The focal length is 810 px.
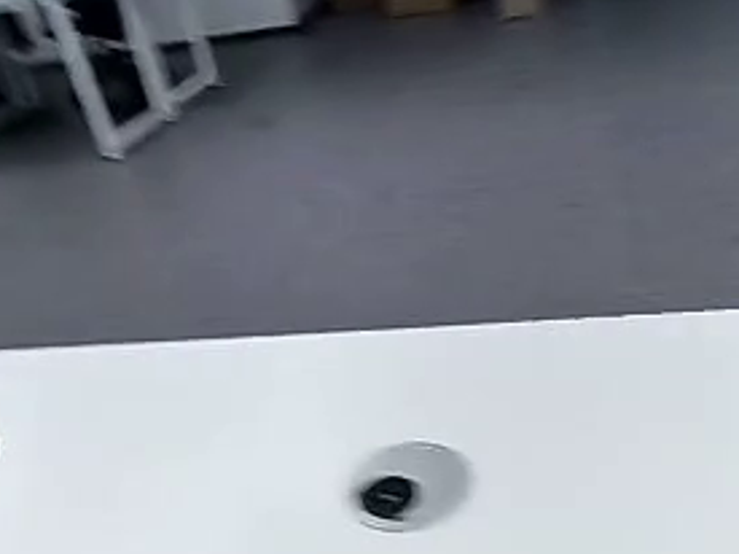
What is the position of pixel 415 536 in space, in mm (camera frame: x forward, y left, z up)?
(327, -19, -107)

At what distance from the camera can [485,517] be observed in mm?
329

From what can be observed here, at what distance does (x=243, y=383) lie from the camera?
18.09 inches

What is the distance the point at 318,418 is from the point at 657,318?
7.46 inches

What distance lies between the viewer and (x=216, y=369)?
48.1 centimetres

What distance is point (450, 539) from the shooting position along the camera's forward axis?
1.054 ft

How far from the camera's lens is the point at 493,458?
1.186ft

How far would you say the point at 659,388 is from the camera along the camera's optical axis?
1.261 ft

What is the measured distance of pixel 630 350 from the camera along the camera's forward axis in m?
0.416

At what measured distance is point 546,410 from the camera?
0.386 m

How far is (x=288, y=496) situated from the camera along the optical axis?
0.366 metres

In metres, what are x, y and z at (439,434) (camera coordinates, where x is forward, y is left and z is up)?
(0.385, -0.034, -0.076)

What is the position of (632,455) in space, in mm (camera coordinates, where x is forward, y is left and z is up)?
(345, -115, -78)
